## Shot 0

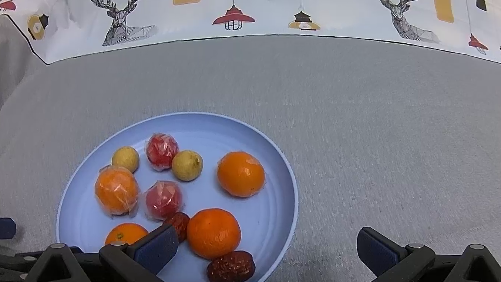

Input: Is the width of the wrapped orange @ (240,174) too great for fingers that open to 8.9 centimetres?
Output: No.
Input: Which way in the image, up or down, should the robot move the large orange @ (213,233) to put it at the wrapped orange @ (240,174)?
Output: Up.
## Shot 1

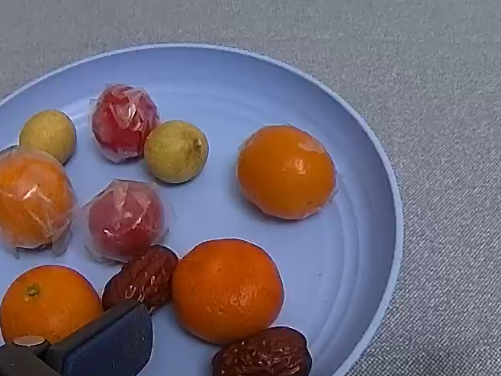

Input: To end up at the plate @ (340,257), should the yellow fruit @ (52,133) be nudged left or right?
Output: Right.
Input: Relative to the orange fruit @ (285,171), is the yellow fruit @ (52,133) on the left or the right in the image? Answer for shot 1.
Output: Left.
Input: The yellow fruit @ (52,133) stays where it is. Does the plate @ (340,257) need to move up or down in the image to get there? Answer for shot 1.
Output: Up.
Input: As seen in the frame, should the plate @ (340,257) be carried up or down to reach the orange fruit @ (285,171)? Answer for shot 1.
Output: Up.
